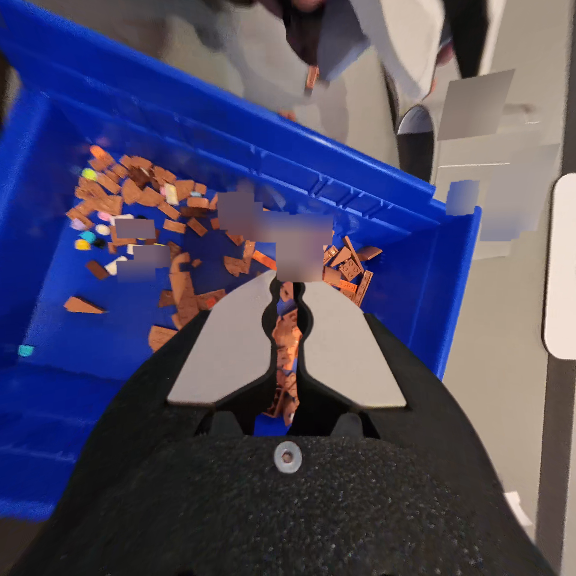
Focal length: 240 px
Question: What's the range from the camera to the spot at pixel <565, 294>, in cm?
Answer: It's roughly 29.5 cm from the lens.

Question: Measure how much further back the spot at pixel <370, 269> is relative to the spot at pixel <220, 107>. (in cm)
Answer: by 11.1 cm

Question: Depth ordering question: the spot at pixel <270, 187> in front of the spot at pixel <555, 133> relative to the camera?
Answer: yes

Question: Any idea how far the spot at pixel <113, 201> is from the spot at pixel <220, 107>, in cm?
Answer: Roughly 12.8 cm in a straight line.

